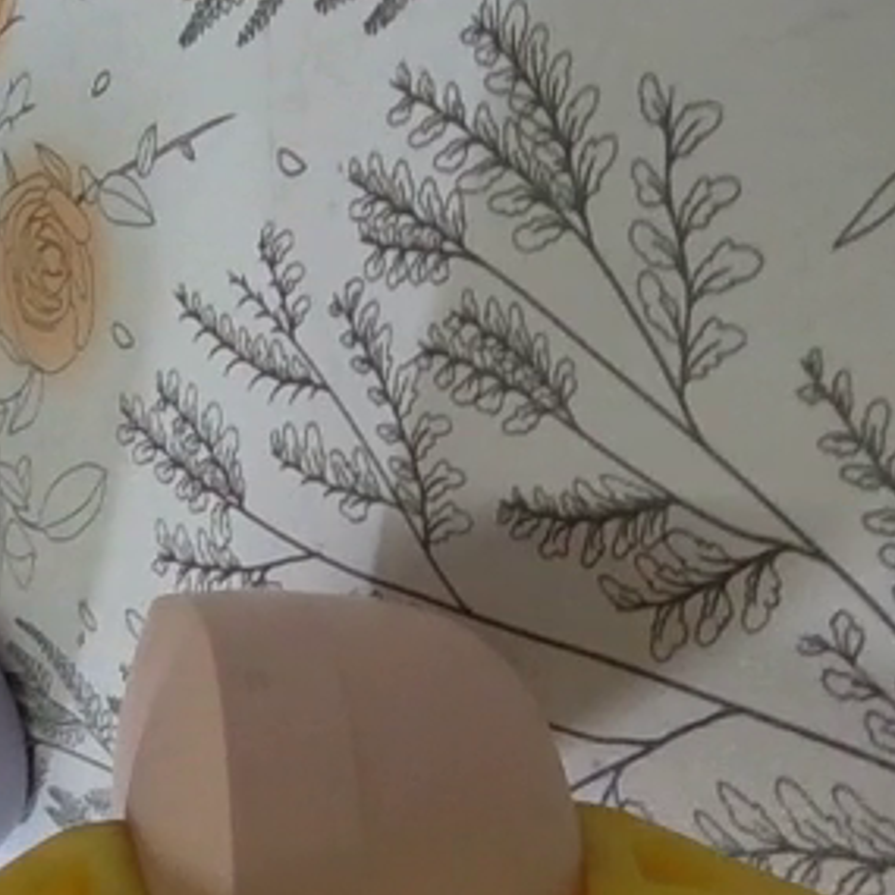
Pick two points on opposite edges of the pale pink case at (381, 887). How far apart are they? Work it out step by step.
True size ~ 2.8 cm
Endpoints: (149, 887), (579, 887)
Size in the image = 579 - 149 = 430 px
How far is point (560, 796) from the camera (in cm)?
8.2
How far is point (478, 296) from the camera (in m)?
0.106
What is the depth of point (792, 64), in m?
0.083
